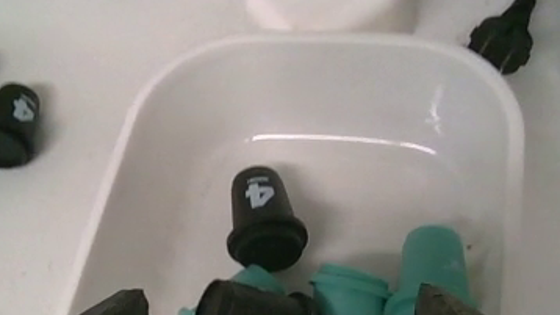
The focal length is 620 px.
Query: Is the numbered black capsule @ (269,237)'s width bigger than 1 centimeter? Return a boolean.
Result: True
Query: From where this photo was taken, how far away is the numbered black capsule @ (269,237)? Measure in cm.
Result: 27.1 centimeters.
